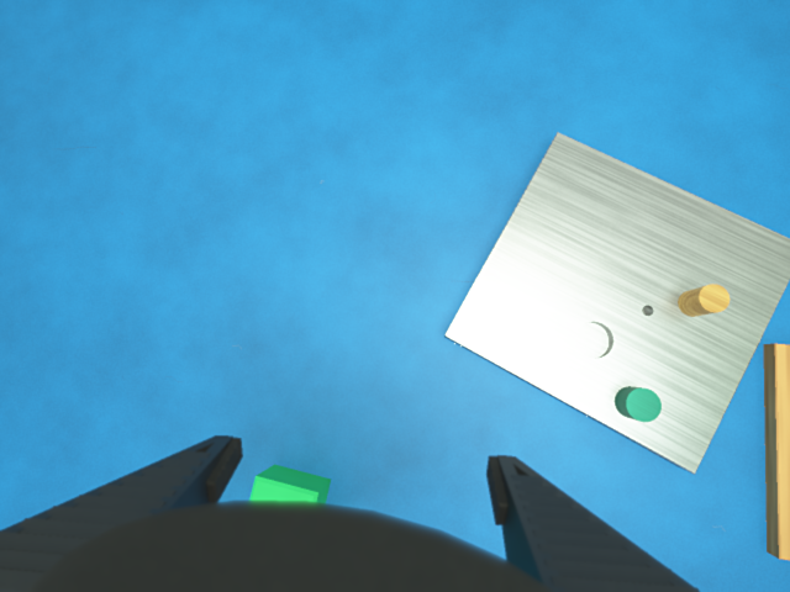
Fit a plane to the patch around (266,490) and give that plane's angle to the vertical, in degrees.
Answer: 89
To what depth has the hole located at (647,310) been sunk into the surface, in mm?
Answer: 9
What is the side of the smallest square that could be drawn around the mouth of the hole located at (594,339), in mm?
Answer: 17
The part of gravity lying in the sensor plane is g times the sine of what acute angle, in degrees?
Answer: 10
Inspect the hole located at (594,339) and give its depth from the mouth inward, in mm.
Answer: 6
